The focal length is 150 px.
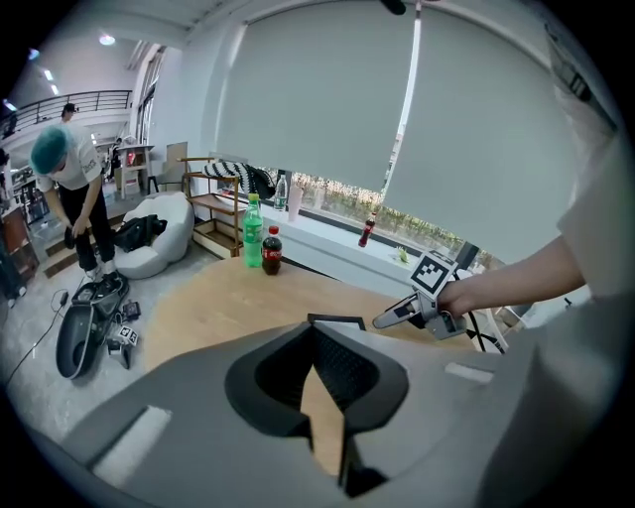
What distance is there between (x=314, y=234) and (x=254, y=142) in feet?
3.41

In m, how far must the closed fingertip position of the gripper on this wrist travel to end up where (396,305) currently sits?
0.25

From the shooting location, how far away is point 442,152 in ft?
2.25

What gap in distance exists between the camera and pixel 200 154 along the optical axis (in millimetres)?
1211

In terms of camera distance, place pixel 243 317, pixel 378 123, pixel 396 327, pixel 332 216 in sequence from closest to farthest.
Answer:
pixel 243 317 → pixel 396 327 → pixel 378 123 → pixel 332 216

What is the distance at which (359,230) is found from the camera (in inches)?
47.37

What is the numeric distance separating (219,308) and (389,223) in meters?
1.27

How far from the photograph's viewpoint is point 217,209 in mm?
927

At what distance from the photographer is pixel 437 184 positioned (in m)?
0.78

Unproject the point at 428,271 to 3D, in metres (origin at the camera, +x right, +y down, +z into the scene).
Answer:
(0.200, 0.035, 0.230)

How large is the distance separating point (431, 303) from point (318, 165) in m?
1.12

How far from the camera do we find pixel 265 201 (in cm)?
142.6

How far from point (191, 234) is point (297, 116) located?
4.605 feet

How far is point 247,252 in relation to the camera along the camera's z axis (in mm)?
468

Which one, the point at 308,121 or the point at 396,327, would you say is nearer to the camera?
the point at 396,327

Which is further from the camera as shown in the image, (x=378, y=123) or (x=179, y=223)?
(x=179, y=223)

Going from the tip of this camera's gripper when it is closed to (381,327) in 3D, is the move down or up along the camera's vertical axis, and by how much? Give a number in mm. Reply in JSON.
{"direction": "down", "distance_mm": 115}

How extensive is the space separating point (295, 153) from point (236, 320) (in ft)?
3.94

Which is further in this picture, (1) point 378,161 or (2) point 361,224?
(2) point 361,224

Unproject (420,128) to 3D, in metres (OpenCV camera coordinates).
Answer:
(0.666, -0.789, 0.679)

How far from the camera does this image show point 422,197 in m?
0.85

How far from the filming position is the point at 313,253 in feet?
3.71

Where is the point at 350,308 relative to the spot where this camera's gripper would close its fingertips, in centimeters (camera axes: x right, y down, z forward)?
(9.9, 12.1, 32.9)

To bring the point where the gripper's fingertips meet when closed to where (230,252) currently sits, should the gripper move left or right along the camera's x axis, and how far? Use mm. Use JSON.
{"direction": "left", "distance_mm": 652}

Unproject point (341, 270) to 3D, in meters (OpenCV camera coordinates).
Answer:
(0.191, 0.139, 1.092)

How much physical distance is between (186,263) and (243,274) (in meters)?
1.03

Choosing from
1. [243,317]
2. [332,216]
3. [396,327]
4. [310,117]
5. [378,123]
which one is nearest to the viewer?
[243,317]
